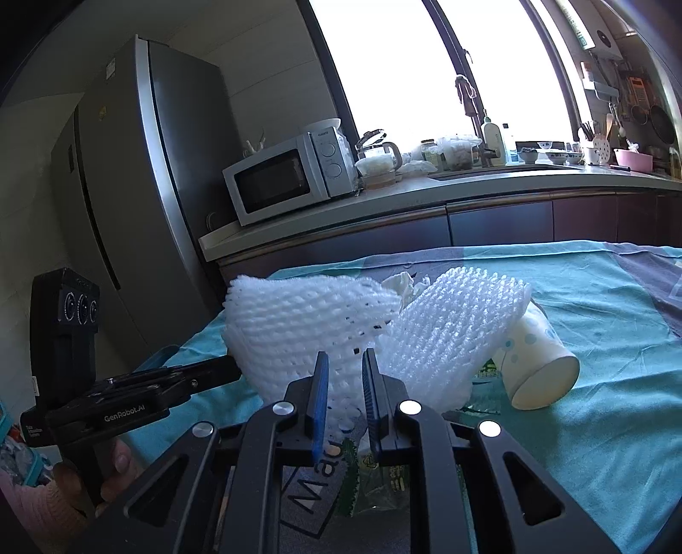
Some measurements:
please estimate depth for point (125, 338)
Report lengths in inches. 38.7
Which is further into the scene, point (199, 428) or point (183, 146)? point (183, 146)
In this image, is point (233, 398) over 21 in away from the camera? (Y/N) N
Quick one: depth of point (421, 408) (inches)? 3.0
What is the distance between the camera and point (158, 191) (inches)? 24.2
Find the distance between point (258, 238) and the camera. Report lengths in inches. 29.0
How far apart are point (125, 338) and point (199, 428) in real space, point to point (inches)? 56.0
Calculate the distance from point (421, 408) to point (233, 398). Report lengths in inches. 8.8
